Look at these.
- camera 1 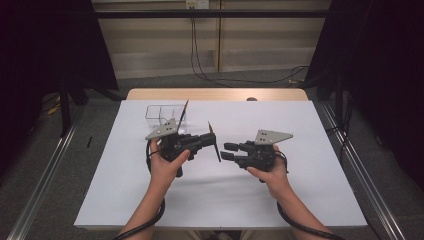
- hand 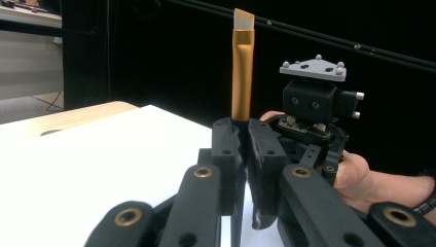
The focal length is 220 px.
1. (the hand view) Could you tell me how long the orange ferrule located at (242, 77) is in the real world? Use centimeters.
3.8
